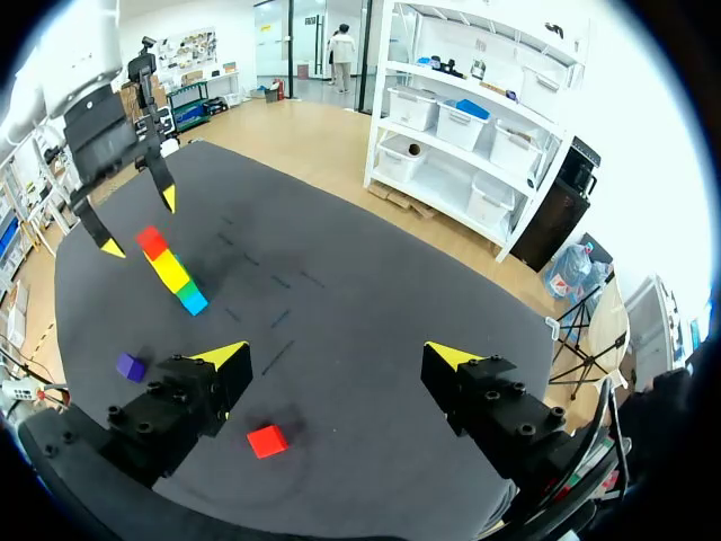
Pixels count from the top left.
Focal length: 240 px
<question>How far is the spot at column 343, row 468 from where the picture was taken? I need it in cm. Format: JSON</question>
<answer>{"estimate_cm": 18.8}</answer>
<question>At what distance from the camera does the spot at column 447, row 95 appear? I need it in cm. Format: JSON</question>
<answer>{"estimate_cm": 123.5}</answer>
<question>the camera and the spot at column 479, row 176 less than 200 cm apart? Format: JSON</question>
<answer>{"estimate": true}</answer>
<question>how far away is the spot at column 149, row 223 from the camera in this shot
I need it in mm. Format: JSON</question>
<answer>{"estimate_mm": 400}</answer>
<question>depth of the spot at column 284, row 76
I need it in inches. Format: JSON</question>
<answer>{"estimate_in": 128.2}</answer>
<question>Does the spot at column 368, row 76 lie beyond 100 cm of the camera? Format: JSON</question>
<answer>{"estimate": true}</answer>
